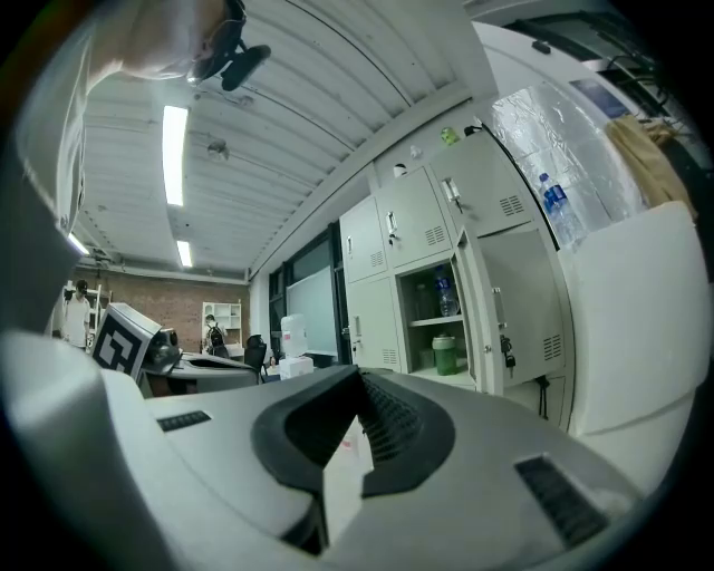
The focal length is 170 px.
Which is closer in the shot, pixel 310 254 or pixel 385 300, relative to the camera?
pixel 385 300

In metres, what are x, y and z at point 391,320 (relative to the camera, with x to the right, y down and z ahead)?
(0.144, 0.153, 0.702)

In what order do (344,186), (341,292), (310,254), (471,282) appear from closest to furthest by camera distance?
1. (471,282)
2. (344,186)
3. (341,292)
4. (310,254)

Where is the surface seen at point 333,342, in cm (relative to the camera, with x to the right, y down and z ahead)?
(-31.4, 75.2, 210.0)

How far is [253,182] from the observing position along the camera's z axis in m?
1.662

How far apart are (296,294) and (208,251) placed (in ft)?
7.182

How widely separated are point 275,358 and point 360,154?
3.813m

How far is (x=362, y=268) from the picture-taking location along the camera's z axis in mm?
847

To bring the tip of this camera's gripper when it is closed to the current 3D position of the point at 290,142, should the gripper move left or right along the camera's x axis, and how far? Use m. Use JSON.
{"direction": "left", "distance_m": 0.656}

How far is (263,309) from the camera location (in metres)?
3.522

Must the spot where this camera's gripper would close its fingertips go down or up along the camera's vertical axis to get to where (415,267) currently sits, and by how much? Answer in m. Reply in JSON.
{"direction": "up", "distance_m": 0.123}

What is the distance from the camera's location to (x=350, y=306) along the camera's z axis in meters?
0.881

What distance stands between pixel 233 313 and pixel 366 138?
178.07 inches

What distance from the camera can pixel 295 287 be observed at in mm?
2938

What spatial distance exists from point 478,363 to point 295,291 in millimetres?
2933

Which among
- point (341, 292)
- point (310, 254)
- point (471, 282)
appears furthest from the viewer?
point (310, 254)

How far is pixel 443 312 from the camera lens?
67.1 centimetres

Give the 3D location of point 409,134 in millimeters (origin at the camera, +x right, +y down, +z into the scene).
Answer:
(478, -1369, 1193)

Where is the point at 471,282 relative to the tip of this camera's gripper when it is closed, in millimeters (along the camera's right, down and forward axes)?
(304, -59, 284)

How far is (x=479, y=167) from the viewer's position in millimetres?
464

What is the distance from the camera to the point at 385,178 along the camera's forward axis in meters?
1.370

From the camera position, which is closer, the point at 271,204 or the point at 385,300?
the point at 385,300

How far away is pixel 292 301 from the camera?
2957mm

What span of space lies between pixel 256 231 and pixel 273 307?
68.65 inches

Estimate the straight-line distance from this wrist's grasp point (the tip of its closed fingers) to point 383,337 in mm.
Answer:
653

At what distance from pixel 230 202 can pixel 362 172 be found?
1.805 meters

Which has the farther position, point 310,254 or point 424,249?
point 310,254
